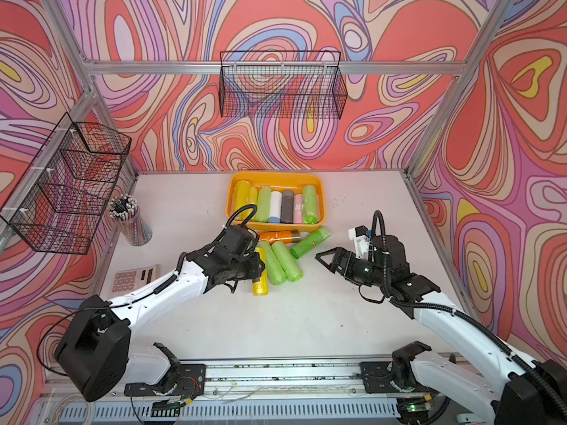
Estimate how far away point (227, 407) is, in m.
0.71
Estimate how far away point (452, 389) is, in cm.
54.5
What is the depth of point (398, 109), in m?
1.05
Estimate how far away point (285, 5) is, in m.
0.81
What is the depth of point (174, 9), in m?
0.81
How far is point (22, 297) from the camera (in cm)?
68.2
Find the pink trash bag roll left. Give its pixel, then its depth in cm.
(297, 198), 107.9 cm
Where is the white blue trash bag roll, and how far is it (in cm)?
(275, 215), 104.3 cm
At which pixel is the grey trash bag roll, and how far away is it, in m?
(287, 198), 1.087 m
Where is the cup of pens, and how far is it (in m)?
(125, 212), 0.872 m
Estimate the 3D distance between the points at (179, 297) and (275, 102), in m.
0.76
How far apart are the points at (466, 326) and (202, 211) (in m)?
0.85
